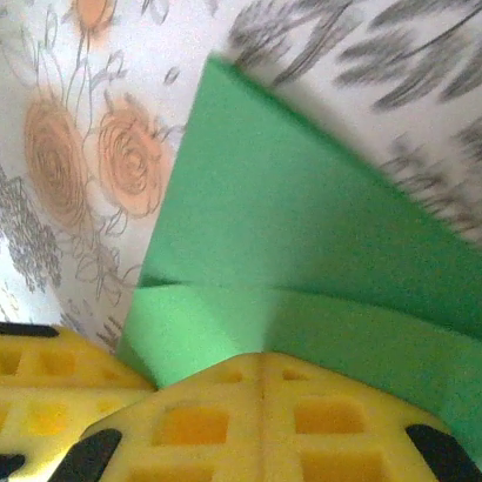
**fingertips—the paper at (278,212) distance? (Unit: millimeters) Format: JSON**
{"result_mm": 36}

